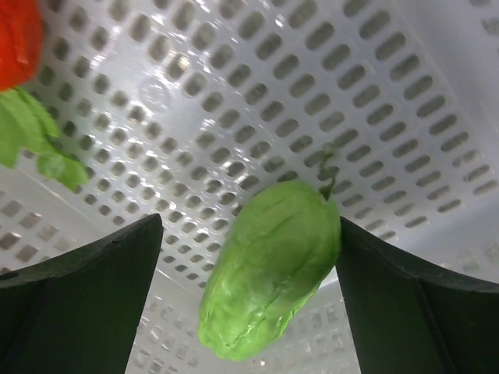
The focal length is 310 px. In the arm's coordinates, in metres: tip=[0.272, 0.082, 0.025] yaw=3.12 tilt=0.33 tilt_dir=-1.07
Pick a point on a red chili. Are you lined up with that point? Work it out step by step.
Red chili: at (21, 27)
Where the gripper would land: (244, 223)
Offset right in the picture ≈ -0.067 m
Offset up in the picture ≈ 0.087 m
Picture right, in the arm's axes = (cos(yaw), sin(yaw)) = (cos(3.12), sin(3.12)) = (-1.000, 0.022)
Picture up, in the arm's axes = (-sin(yaw), cos(yaw)) = (-0.022, -1.000)
Move = offset right * picture right + offset up * picture up = -0.067 * (-1.000, 0.022) + 0.087 * (-0.022, -1.000) = (0.065, -0.088) m
Goal = tip + move = (0.272, 0.082) + (0.065, -0.088) = (0.337, -0.006) m
Length of the move = sqrt(0.065^2 + (-0.088)^2) = 0.109 m
Lined up (within 0.02 m)? 0.109 >= 0.02, so no
